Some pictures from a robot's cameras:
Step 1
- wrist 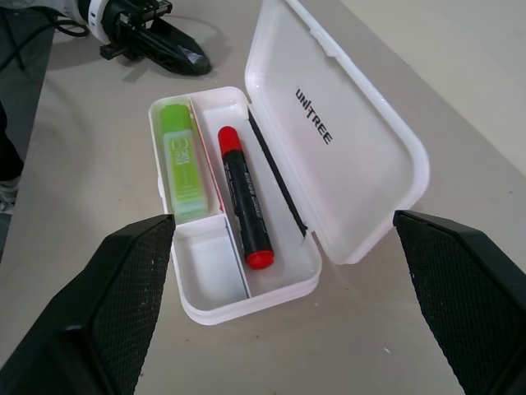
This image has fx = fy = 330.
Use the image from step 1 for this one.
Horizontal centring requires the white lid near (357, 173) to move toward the left.
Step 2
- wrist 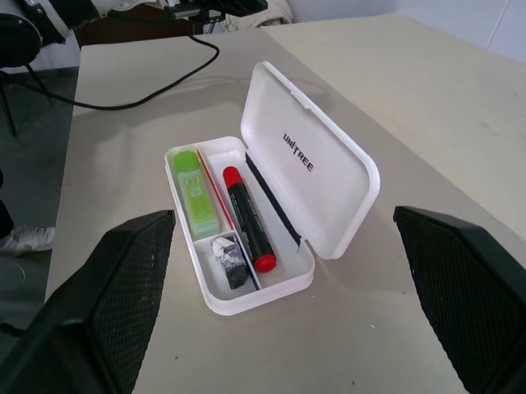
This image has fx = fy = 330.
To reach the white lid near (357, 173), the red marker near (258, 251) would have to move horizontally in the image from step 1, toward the right.
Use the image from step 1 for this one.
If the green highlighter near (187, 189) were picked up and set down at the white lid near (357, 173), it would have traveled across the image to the right.
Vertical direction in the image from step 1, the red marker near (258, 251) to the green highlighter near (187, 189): up.
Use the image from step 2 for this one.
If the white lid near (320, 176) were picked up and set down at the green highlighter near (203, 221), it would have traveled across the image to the left.
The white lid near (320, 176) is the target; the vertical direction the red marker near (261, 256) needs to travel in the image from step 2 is up.
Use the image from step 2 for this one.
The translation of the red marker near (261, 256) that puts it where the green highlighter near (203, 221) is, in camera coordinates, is 5 centimeters left, 2 centimeters up and 3 centimeters forward.
